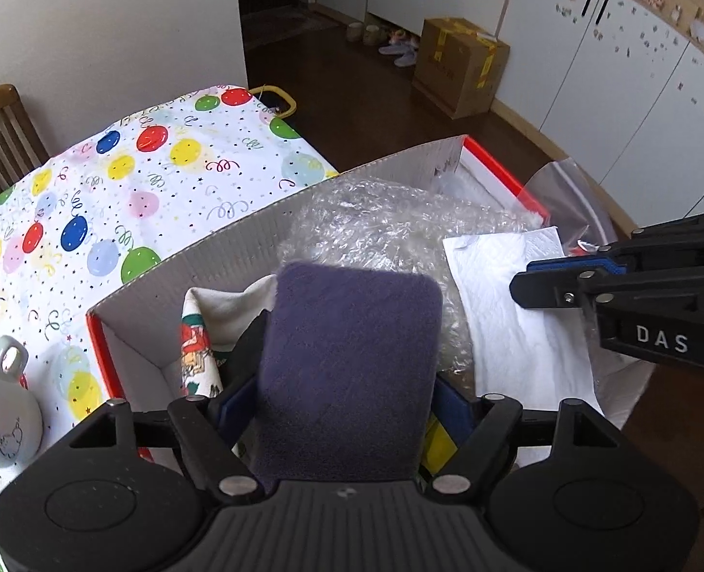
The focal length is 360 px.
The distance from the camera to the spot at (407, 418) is 0.12 m.
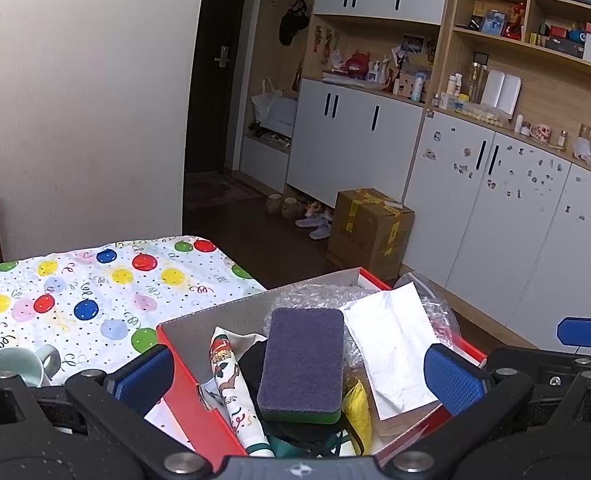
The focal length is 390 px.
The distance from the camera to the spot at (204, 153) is 3.11 m.
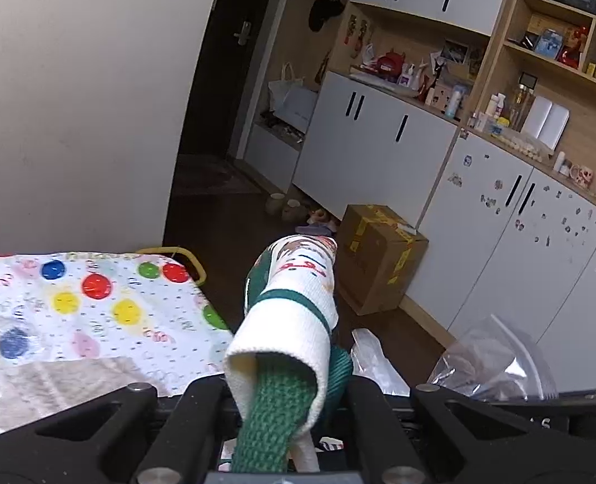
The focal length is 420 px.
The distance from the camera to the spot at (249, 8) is 2.61 m.
